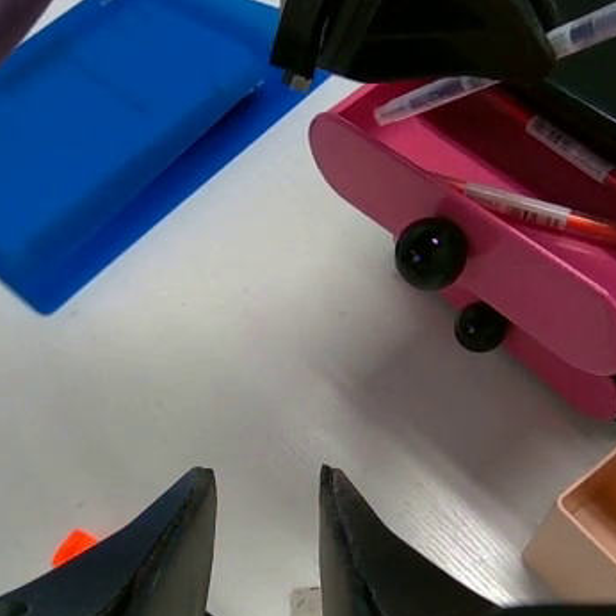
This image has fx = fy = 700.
**Question:** need width of the round black knob at pixel x=431, y=246
Use centimetres.
**Answer:** 2.8 centimetres

**Question:** Give an estimate of the distance between the small grey eraser block at pixel x=305, y=597 and the glossy blue plastic folder at pixel x=146, y=86. Use centimetres.
**Answer:** 43.2 centimetres

**Question:** Who's closer to the camera, the round black knob at pixel x=431, y=246 or the glossy blue plastic folder at pixel x=146, y=86?
**Answer:** The round black knob

